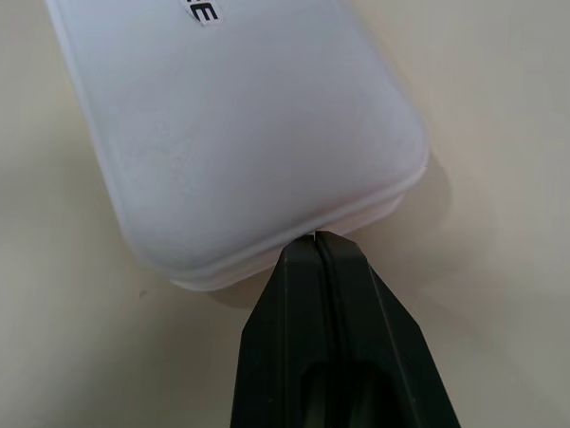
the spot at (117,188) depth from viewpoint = 9 cm
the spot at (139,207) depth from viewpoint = 9 cm
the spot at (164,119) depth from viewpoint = 10 cm
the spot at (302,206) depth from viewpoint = 9 cm
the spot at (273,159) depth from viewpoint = 9 cm
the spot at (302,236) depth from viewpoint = 9 cm
